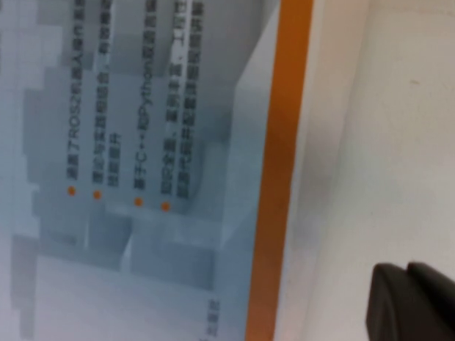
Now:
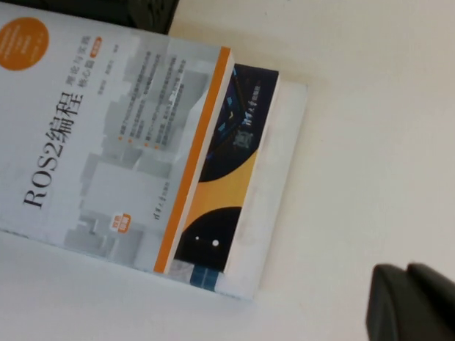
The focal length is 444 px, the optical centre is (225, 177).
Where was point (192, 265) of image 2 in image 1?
out of view
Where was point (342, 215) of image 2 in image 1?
out of view
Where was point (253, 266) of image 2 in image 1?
out of view
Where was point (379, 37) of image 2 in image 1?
out of view
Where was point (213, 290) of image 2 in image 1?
out of view
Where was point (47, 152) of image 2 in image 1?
out of view
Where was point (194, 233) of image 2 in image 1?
out of view
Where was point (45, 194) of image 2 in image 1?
out of view
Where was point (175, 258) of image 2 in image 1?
out of view
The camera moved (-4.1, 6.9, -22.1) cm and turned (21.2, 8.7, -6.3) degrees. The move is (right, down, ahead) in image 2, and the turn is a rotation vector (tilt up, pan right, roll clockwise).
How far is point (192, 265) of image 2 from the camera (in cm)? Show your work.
Match in image 1: out of view, so can't triangulate
Depth ~ 35.1 cm
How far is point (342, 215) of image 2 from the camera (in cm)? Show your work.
Match in image 1: out of view, so can't triangulate
Depth ~ 38.0 cm
